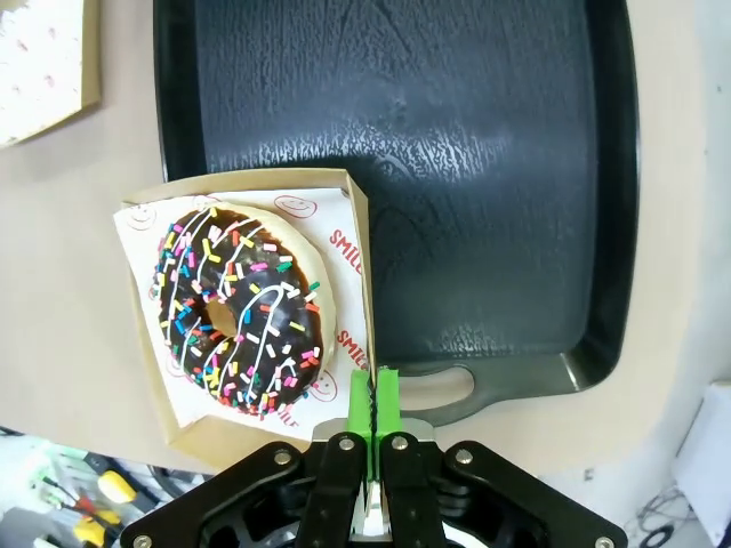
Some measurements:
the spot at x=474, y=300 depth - 0.265m
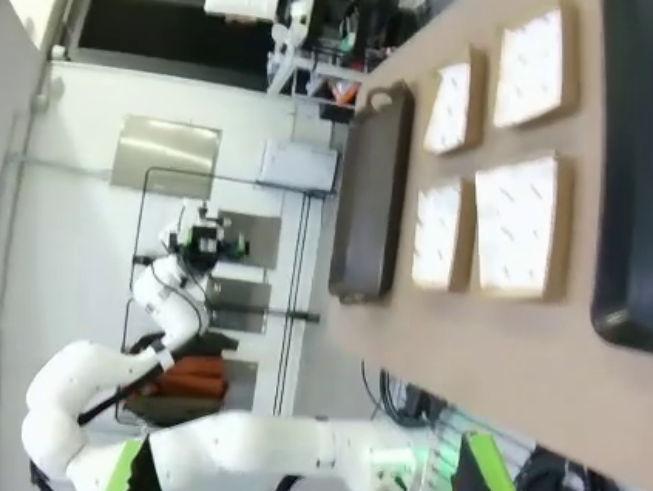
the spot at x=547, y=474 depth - 0.642m
